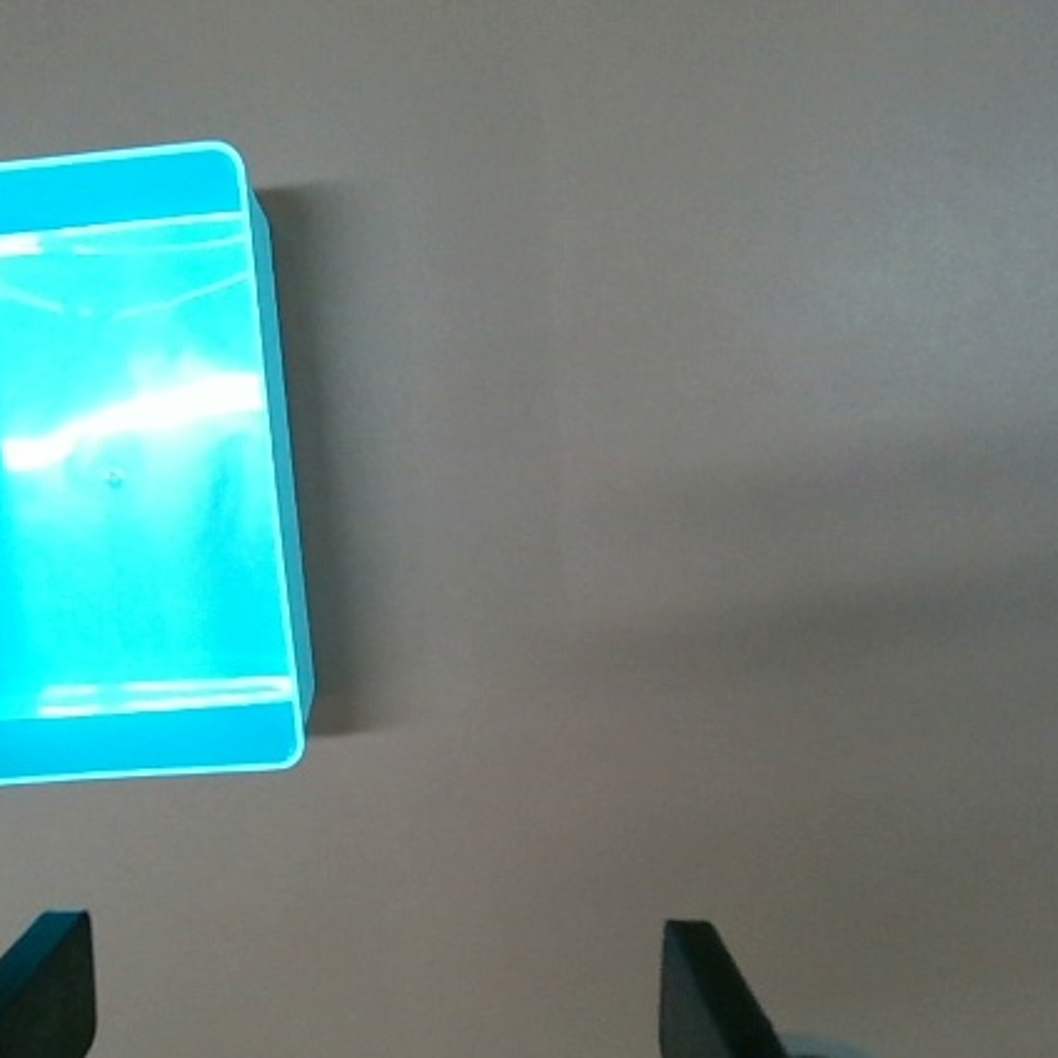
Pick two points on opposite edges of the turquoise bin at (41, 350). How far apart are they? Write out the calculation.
Actual size ≈ 32.4 cm
Opposite edges: (15, 163), (75, 776)
Size in pixels = √((75 − 15)² + (776 − 163)²) = 616 px
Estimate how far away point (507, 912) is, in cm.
63.9
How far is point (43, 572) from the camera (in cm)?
60.8
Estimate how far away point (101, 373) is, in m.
0.585
